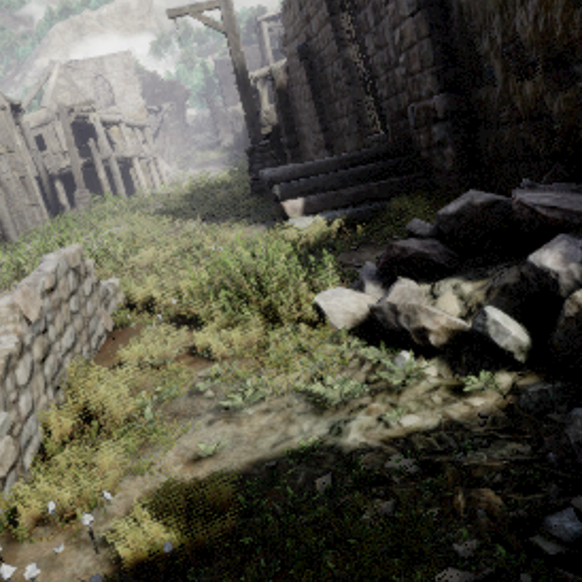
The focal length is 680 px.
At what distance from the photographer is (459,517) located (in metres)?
3.19

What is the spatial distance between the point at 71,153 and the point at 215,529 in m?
26.5

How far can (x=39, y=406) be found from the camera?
4.68 meters

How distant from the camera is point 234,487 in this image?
3.77m

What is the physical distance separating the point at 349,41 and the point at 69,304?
32.9 feet

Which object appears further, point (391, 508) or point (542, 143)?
point (542, 143)

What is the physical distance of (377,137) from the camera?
13.2m

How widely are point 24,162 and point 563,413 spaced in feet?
89.5

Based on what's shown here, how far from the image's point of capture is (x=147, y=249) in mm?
10847

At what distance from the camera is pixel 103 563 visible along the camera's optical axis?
3432mm

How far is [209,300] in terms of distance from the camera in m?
6.24

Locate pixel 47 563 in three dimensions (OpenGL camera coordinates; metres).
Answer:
(-1.16, -1.25, -3.52)

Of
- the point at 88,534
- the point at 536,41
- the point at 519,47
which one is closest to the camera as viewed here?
the point at 88,534

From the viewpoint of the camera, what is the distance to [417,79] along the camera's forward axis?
8.86m

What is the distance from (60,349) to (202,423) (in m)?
1.49

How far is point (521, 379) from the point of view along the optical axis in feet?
13.3

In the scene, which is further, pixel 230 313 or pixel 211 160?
pixel 211 160

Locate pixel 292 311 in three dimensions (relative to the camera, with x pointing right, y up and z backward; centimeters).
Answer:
(1, -11, -572)

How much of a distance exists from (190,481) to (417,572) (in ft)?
3.96

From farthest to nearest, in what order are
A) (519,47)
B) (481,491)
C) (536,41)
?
(519,47), (536,41), (481,491)

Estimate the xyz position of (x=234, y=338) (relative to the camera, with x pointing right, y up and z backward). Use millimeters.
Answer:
(-444, -320, -5488)

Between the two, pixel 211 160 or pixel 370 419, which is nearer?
pixel 370 419

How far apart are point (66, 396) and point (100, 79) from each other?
57989 mm
